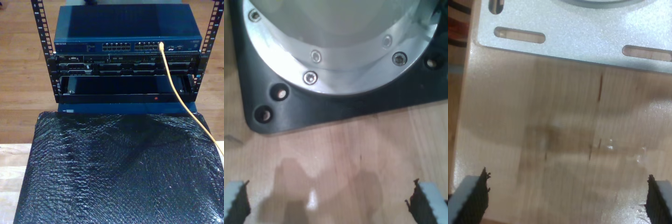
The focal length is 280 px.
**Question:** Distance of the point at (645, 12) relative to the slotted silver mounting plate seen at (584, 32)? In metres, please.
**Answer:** ~0.035 meters

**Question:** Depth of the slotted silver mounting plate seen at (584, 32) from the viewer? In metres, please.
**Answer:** ~0.163 meters

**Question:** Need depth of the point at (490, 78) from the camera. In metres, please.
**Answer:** ~0.177 meters

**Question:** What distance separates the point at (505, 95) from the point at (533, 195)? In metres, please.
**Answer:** ~0.066 meters

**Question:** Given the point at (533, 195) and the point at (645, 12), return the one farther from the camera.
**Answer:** the point at (533, 195)

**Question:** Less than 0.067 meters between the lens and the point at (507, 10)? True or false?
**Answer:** false

